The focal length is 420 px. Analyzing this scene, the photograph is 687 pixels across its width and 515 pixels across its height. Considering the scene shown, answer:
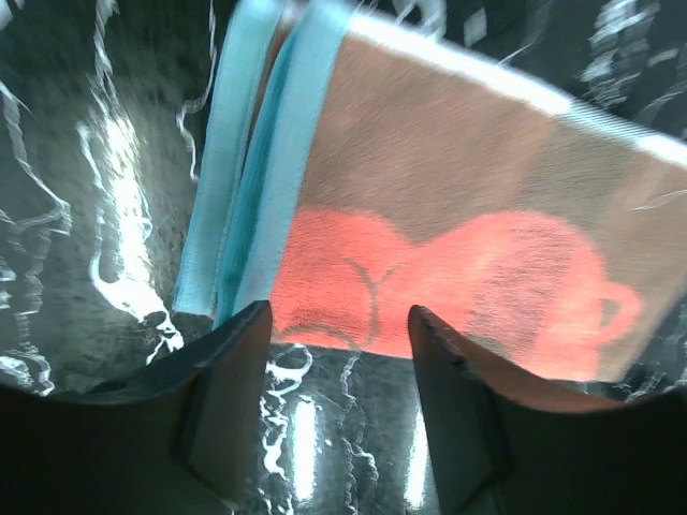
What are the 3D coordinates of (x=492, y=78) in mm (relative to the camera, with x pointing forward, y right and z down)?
(157, 56, -69)

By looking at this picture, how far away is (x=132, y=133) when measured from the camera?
0.152 meters

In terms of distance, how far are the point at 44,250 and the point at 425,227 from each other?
150mm

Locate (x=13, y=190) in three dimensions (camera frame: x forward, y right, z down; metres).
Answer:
(0.149, -0.120, -0.026)

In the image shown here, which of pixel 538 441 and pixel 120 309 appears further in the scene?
pixel 120 309

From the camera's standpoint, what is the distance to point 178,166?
0.527ft

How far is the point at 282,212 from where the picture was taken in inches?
5.96

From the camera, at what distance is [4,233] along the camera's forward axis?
15.3cm

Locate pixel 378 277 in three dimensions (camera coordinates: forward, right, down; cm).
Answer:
(17.8, 1.4, 0.7)

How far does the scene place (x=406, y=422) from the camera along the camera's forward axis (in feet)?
0.790

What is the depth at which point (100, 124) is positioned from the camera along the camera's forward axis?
149mm

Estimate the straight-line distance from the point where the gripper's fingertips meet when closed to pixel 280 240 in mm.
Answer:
35

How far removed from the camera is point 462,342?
0.104 m

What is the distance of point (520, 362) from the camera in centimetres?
21.7

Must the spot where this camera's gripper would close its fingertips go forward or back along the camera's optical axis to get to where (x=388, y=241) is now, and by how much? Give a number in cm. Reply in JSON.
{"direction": "forward", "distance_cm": 2.3}

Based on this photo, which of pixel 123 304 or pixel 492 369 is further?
pixel 123 304

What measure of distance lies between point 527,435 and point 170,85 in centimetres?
15.6

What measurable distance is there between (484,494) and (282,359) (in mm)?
143

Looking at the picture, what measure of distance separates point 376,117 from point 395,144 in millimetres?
12

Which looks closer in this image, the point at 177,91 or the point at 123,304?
the point at 177,91

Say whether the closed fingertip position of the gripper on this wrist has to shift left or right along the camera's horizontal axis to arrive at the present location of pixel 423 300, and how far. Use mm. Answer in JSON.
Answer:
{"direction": "right", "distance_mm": 37}

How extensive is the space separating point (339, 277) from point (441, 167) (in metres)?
0.060

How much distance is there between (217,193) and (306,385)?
0.357 feet

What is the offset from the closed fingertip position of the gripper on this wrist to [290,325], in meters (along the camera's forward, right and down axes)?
(0.026, -0.021, 0.008)

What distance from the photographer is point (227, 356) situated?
95 mm

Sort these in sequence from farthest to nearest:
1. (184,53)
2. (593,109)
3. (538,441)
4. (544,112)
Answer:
(593,109) → (544,112) → (184,53) → (538,441)

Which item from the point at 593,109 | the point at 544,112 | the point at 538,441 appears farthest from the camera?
the point at 593,109
